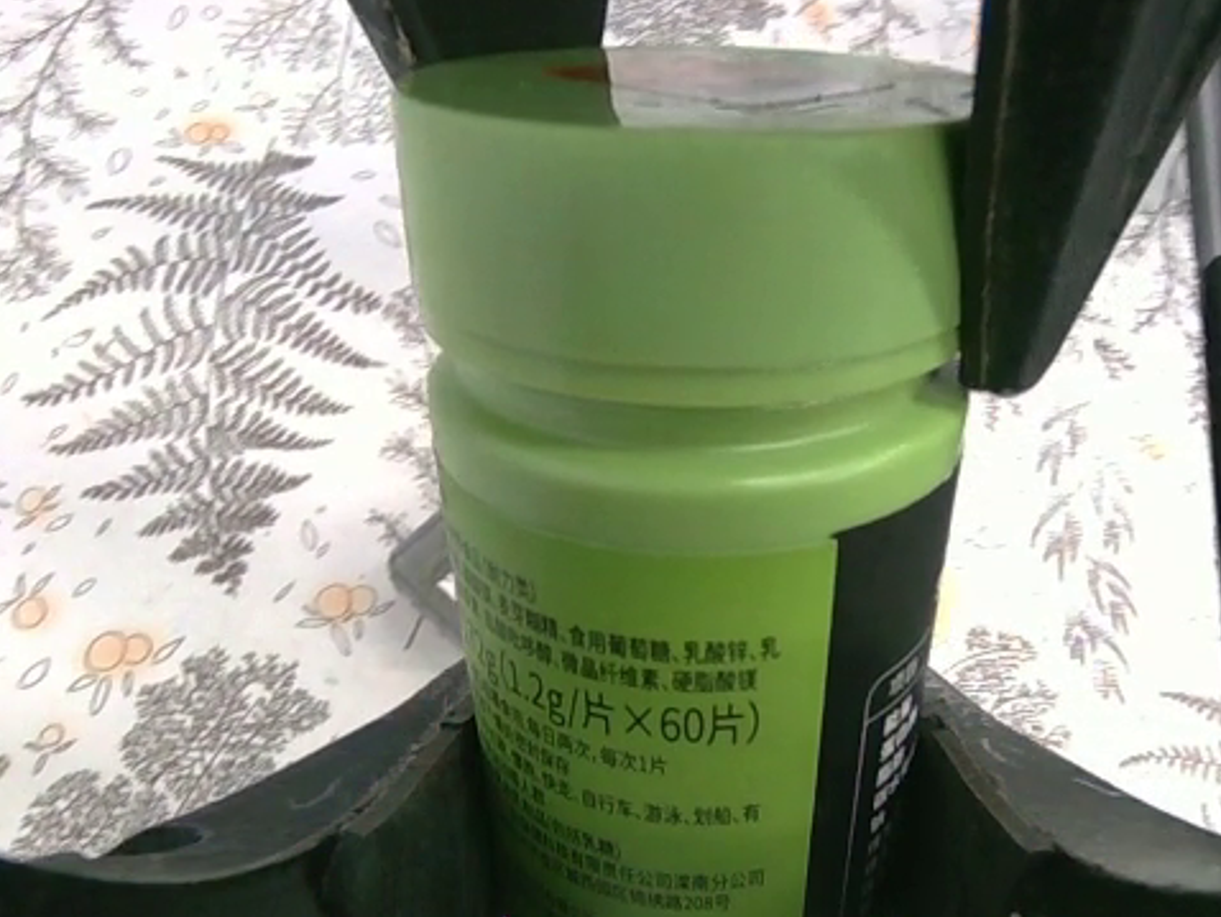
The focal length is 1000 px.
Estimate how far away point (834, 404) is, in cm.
7.4
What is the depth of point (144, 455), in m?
0.29
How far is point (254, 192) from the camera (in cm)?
33.0
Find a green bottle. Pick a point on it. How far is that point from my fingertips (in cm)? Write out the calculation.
Where the fingertips would meet: at (695, 664), depth ≈ 14.9 cm
Green bottle: at (685, 251), depth ≈ 6.5 cm
Forward = object depth - fingertip depth = 6.5 - 14.9 = -8.4 cm
Right of the fingertips ≈ 0.0 cm
Down from the fingertips ≈ -3.8 cm
Total distance = √(forward² + right² + down²) = √((-8.4)² + 0.0² + (-3.8)²) = 9.2 cm
